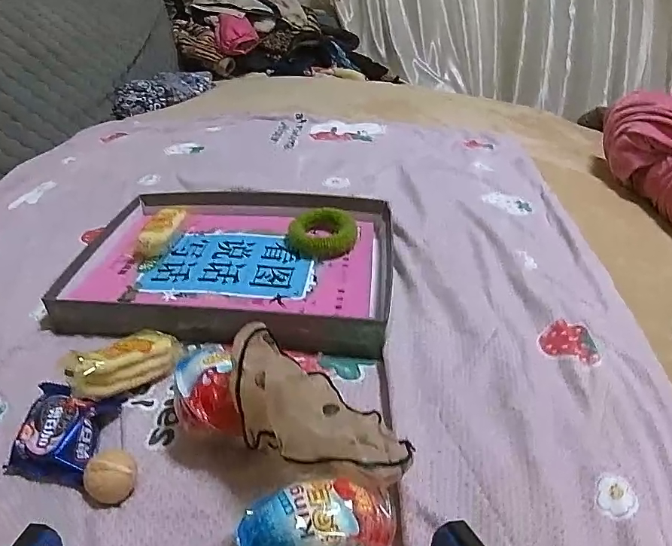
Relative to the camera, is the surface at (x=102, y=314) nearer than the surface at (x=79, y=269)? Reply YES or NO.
YES
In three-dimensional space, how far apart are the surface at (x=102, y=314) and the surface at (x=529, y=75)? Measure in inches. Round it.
107 in
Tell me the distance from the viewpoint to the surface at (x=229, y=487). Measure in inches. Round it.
9 in
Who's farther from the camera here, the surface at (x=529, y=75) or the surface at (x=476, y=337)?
The surface at (x=529, y=75)
